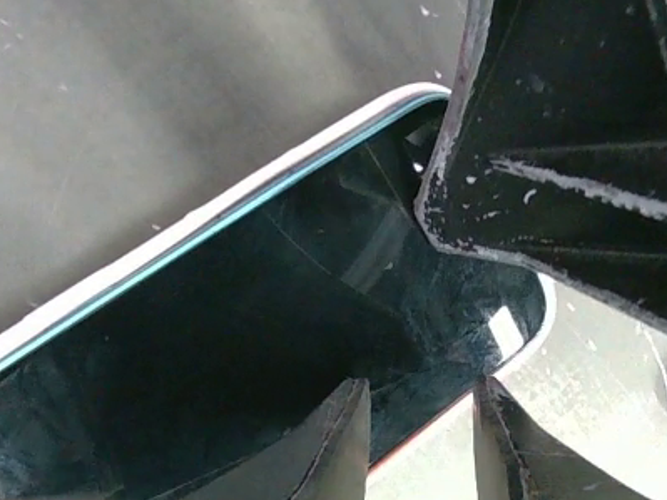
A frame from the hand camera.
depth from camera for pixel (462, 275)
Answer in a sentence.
Measured from the camera, pixel (462, 275) is 156 millimetres away.
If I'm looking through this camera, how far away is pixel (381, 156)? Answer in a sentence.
The camera's distance to pixel (381, 156) comes out to 145 millimetres.
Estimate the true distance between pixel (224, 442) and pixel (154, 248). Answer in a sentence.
The straight-line distance between pixel (224, 442) and pixel (154, 248) is 44 millimetres.
